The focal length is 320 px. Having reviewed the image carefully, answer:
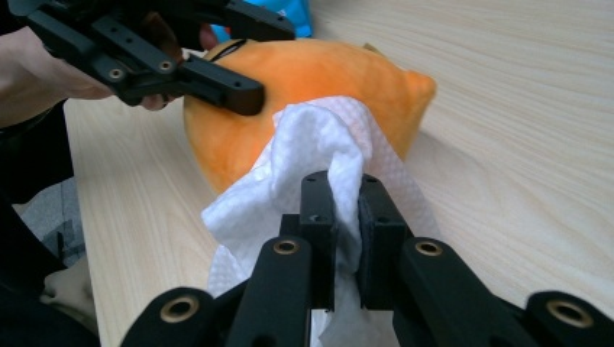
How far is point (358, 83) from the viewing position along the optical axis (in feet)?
0.488

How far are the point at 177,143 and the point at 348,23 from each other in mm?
246

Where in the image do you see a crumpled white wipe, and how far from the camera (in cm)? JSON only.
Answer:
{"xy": [312, 145], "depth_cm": 9.6}

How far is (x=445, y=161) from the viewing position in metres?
0.214

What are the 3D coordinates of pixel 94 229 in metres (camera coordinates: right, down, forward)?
(-0.179, 0.047, 0.264)

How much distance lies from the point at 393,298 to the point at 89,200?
0.312m

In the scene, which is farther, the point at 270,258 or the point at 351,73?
the point at 351,73

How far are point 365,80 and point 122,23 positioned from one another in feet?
0.433

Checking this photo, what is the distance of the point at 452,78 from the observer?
0.266 m

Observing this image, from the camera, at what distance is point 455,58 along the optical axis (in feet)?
0.929

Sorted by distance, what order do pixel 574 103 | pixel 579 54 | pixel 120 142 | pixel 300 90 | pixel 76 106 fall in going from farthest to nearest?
pixel 76 106 > pixel 120 142 > pixel 579 54 > pixel 574 103 > pixel 300 90

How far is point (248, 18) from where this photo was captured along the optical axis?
0.556ft

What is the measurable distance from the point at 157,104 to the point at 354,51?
4.72 inches

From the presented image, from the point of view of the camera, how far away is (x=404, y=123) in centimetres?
16.0

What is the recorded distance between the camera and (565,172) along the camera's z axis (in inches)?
7.27

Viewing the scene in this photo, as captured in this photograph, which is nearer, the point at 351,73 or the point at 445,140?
the point at 351,73

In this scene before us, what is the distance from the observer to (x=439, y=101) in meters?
0.252

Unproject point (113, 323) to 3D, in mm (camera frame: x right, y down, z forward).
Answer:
(-124, 96, 200)
